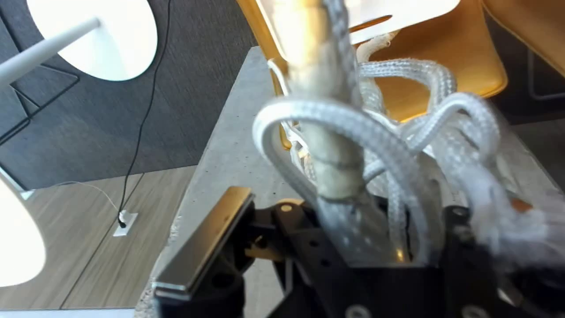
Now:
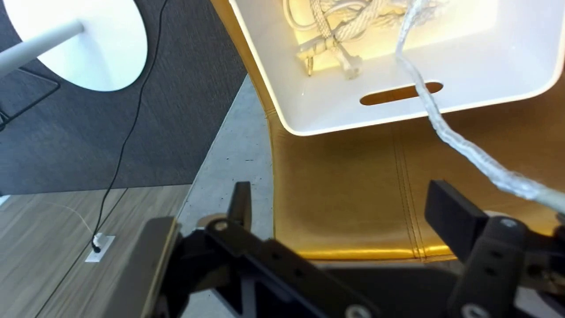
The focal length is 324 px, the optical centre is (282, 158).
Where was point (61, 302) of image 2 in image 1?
[96, 271]
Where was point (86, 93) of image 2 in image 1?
[103, 84]
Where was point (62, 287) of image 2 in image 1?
[95, 258]
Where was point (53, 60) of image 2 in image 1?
[72, 54]
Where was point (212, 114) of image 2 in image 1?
[217, 94]
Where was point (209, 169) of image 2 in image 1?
[223, 126]
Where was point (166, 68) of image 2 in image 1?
[175, 55]
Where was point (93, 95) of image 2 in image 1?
[110, 85]
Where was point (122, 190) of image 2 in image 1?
[139, 175]
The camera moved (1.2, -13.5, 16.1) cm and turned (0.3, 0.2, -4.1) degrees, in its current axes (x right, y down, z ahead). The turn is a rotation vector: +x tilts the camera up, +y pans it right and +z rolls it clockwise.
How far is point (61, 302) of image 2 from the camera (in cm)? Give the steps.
Match in image 1: (96, 271)
Lens distortion: small
Corrected for the turn = (96, 271) rotated by (-0.3, -0.2, 4.1) degrees = (86, 259)
Parallax in y = 259 - 302 = -43 px
Pixels from centre = 259 - 158 = 101 px
Depth = (focal length · move down - pixels from centre · move ahead) / parallax = (324 · (-13.5) - 101 · 16.1) / (-43) = (-4374 - 1626.1) / (-43) = -6000.1 / (-43) = 139.5 cm
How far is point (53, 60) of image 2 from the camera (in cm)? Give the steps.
Match in image 1: (72, 54)
Lens distortion: small
Corrected for the turn = (72, 54) rotated by (-0.3, -0.2, 4.1) degrees = (79, 41)
Parallax in x = 79 - 53 = 26 px
Pixels from centre = 79 - 282 = -203 px
Depth = (focal length · move right - pixels from centre · move ahead) / parallax = (324 · 1.2 - (-203) · 16.1) / 26 = (388.8 - (-3268.3)) / 26 = 3657.1 / 26 = 140.7 cm
